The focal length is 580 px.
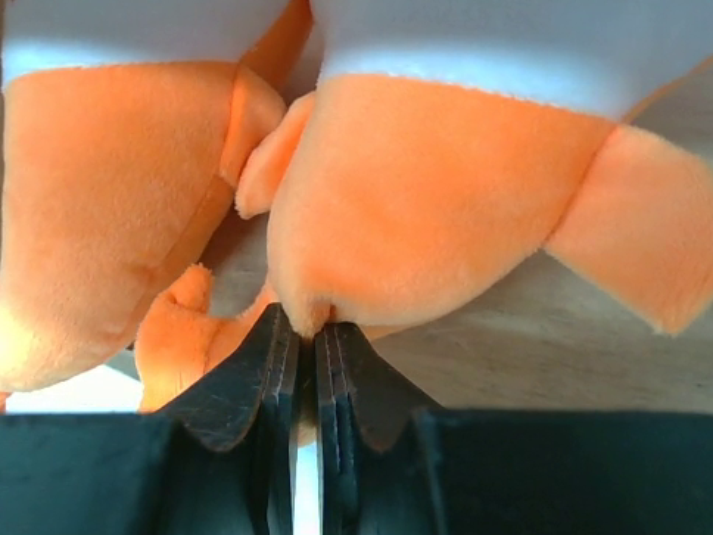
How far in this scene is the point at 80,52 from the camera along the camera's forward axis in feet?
0.505

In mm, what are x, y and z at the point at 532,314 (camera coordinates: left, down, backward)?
(-50, 13, -170)

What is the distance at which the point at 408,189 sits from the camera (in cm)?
13.1

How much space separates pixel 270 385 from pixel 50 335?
0.106 metres

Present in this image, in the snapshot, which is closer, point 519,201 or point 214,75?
point 519,201

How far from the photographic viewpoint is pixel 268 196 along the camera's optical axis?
163 millimetres

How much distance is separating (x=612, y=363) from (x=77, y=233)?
0.150 meters

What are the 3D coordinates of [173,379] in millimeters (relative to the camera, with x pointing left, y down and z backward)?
(46, 28, -143)

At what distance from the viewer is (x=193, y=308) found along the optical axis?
0.156m

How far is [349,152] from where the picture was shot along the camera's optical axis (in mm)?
134

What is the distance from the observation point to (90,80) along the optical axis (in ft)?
0.505

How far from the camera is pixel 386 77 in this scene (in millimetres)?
133

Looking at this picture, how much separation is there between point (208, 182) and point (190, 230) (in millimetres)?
16

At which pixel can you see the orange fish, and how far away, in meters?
[430, 195], 0.130 meters

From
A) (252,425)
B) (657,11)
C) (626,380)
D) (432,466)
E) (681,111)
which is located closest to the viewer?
(432,466)

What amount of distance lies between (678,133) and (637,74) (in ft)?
0.229

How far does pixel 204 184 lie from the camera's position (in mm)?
168

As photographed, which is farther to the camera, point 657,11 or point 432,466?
point 657,11
